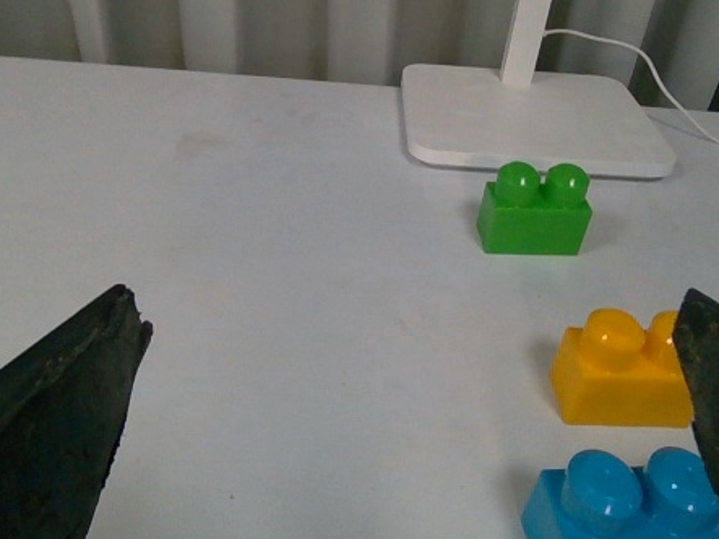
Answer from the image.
The alignment correction needed for the yellow block in the gripper frame is 0.119 m right and 0.158 m down.
The forward distance from the fingertips along the gripper's pointing direction to the yellow block is 0.138 m.
